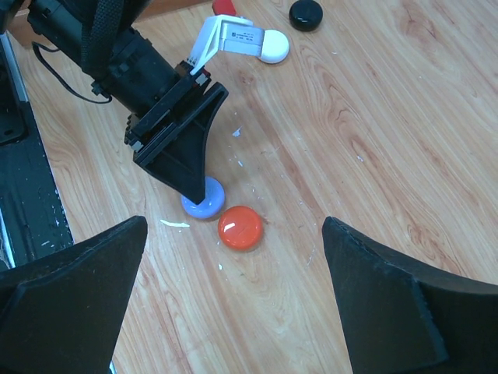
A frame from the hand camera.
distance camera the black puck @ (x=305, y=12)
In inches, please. About 17.0 in.
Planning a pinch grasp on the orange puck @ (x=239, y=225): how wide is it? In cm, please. 4.8 cm or so.
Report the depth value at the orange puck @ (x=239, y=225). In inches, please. About 13.0 in from the camera.
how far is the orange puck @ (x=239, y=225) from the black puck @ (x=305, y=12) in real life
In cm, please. ~32.3 cm
